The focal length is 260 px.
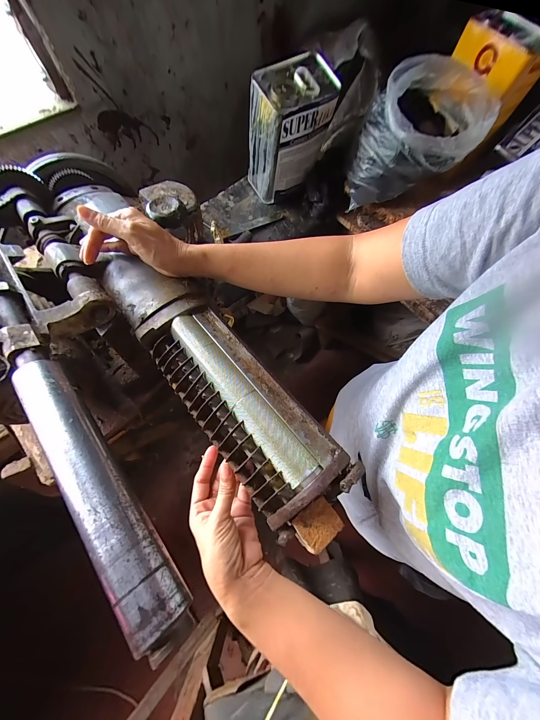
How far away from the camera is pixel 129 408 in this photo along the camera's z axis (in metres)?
0.480

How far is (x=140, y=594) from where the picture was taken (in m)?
0.165

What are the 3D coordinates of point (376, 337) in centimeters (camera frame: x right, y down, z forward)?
(42.9, -9.0, 104.1)

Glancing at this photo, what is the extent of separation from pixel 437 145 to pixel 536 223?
0.490m

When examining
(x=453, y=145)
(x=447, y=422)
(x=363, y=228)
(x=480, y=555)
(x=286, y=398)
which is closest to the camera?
(x=480, y=555)

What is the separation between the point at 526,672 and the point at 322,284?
368 mm

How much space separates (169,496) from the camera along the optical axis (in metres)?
1.147

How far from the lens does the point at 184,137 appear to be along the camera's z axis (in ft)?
2.828

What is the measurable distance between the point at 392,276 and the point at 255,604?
35.3 centimetres

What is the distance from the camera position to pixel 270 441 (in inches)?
10.29

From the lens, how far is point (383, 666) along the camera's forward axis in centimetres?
22.4

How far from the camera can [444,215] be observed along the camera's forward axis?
0.754ft

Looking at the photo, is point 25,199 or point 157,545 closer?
point 157,545

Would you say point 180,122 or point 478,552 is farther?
point 180,122

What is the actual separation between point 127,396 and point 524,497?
0.535 metres

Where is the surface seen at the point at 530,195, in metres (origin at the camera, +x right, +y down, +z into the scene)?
(0.180, -0.114, 0.179)

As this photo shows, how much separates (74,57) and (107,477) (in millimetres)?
932

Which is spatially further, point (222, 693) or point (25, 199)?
point (222, 693)

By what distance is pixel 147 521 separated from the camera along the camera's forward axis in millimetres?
199

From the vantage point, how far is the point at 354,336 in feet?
3.585

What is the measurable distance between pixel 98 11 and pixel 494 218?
932 mm

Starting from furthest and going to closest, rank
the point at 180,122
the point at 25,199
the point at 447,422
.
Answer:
the point at 180,122, the point at 25,199, the point at 447,422

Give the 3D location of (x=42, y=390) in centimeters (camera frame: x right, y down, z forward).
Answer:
(-19.7, 2.7, 22.4)
